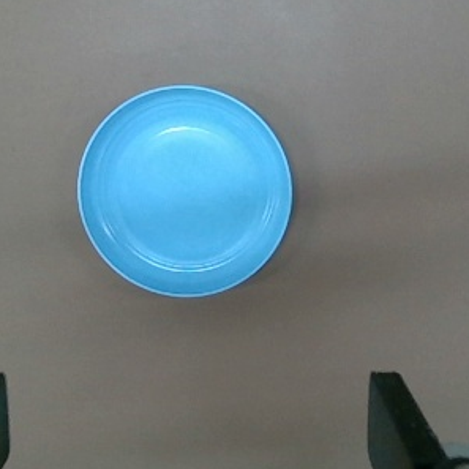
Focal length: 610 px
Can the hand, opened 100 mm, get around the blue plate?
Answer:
no
